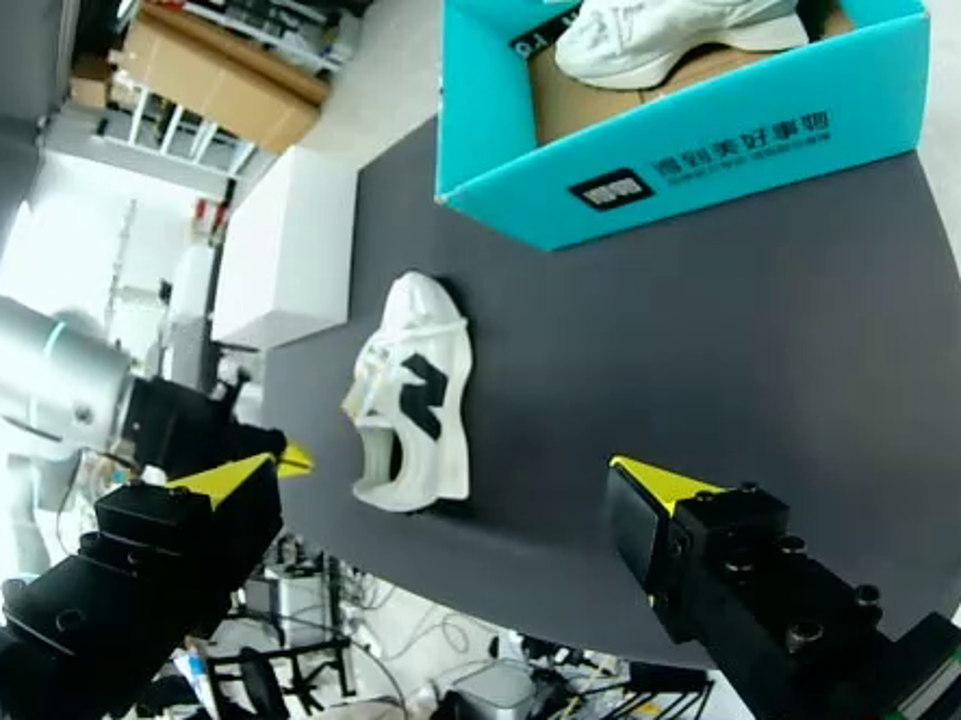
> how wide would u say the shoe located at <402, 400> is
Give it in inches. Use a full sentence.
Side to side, the width of the shoe located at <402, 400> is about 4.9 inches.
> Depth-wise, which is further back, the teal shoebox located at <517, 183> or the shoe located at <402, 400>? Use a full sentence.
Checking the teal shoebox located at <517, 183> against the shoe located at <402, 400>, the farther from the camera turns out to be the shoe.
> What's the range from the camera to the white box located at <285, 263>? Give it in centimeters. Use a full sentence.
In camera coordinates, the white box located at <285, 263> has a depth of 70.3 centimeters.
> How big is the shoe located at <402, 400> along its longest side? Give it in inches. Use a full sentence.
The span of the shoe located at <402, 400> along its longest direction is 11.0 inches.
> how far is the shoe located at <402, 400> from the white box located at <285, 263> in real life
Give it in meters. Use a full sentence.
The distance from the white box located at <285, 263> to the shoe located at <402, 400> is 0.348 meters.
